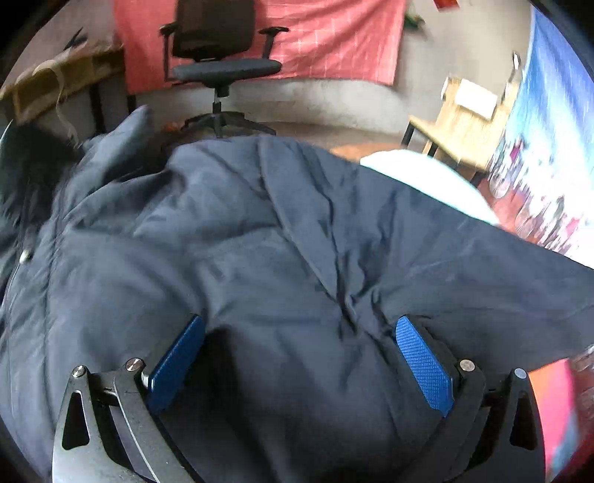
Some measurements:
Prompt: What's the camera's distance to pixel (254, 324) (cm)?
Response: 12.4 cm

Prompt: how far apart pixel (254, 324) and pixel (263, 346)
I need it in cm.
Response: 1.4 cm

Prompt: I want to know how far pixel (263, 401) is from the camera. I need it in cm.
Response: 9.7 cm

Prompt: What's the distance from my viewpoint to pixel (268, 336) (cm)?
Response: 12.0 cm

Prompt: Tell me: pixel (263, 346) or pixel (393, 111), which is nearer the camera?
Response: Pixel (263, 346)

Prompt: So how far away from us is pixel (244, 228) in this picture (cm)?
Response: 15.9 cm

